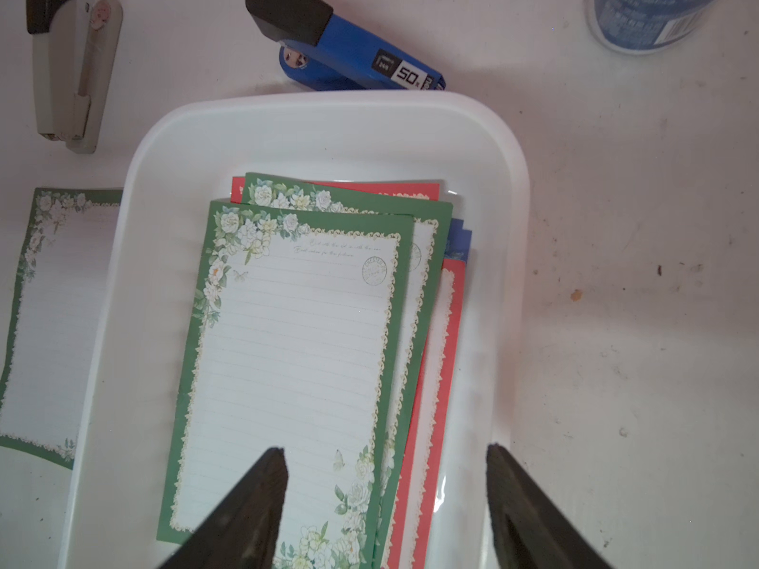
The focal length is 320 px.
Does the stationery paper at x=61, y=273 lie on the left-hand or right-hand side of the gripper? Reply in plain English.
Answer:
To center on the stationery paper at x=61, y=273, the arm must translate left.
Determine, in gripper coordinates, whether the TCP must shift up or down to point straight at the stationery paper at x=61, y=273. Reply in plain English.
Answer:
For pointing at the stationery paper at x=61, y=273, the required vertical shift in the gripper's frame is down.
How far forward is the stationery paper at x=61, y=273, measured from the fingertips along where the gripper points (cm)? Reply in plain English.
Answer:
Along the tool axis, the stationery paper at x=61, y=273 sits beyond the tool tip by 23.2 cm.
